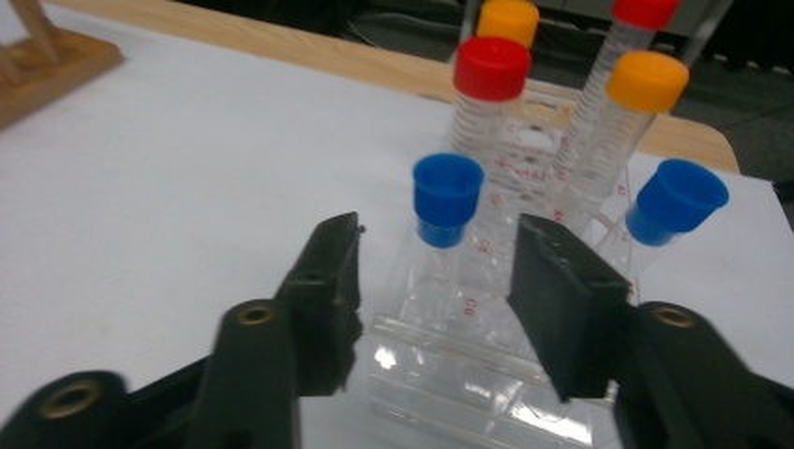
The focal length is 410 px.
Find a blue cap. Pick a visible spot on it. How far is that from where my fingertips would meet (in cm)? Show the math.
Where the fingertips would meet: at (428, 247), depth ≈ 11.2 cm
Blue cap: at (684, 191), depth ≈ 9.6 cm
Forward = object depth - fingertip depth = 9.6 - 11.2 = -1.6 cm
Right of the fingertips ≈ 6.0 cm
Down from the fingertips ≈ -1.4 cm
Straight-line distance = √(forward² + right² + down²) = √((-1.6)² + 6.0² + (-1.4)²) = 6.4 cm
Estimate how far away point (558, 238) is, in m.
0.086
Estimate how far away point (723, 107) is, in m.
1.510
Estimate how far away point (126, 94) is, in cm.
30.5
